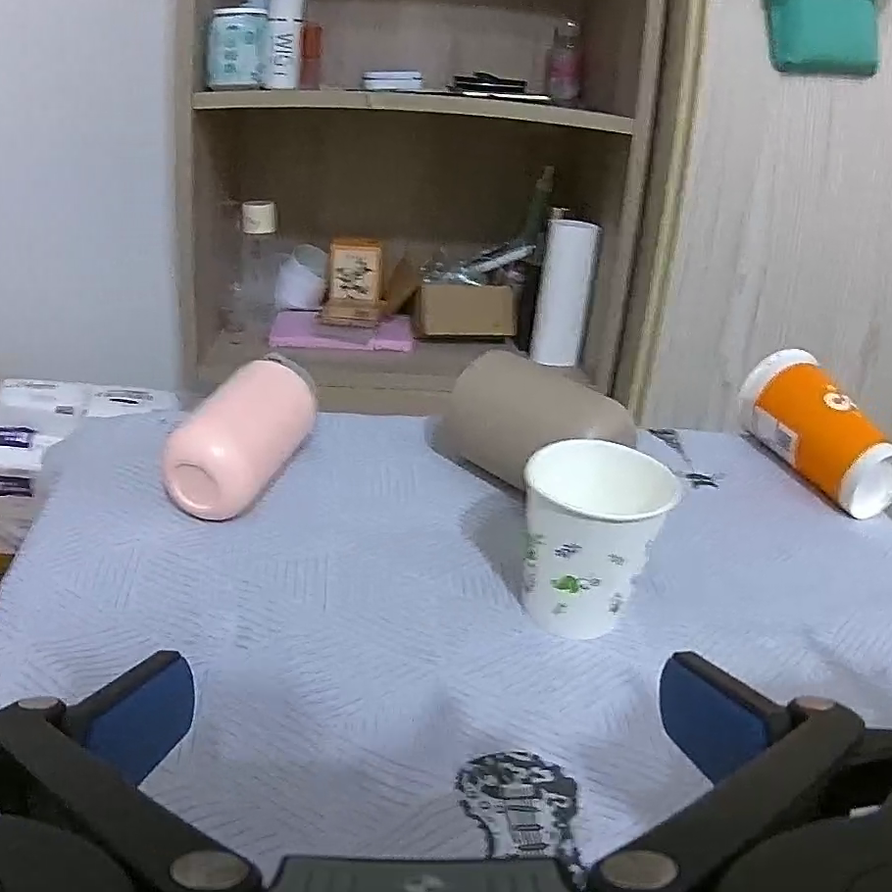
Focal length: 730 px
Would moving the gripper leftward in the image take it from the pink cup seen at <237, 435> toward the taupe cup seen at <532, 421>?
No

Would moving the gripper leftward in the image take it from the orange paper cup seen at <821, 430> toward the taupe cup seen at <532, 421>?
Yes

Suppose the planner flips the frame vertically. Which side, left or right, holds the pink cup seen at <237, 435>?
Left

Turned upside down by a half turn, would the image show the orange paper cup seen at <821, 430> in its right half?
No

